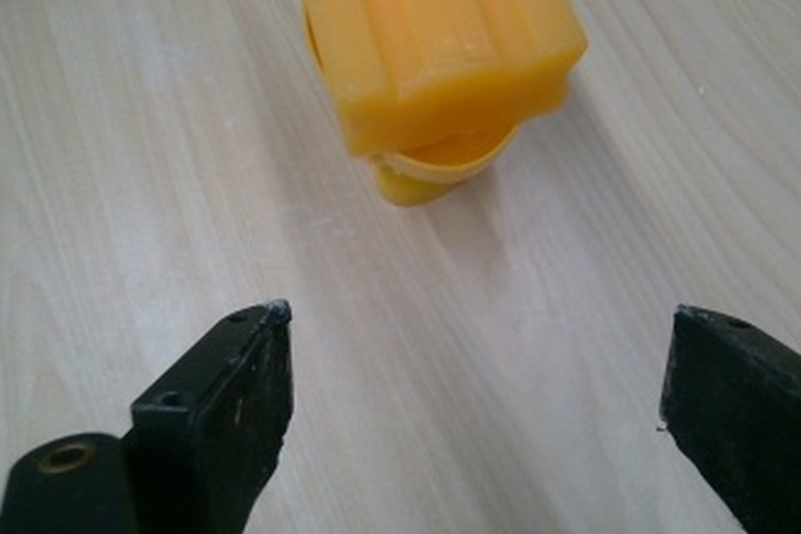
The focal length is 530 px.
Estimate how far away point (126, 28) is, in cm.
25.7
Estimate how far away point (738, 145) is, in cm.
23.1
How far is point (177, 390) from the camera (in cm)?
6.7
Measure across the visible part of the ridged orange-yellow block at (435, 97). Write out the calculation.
True size ≈ 6.8 cm
Endpoints: (334, 97), (562, 97)
Size in pixels = 562 - 334 = 228 px
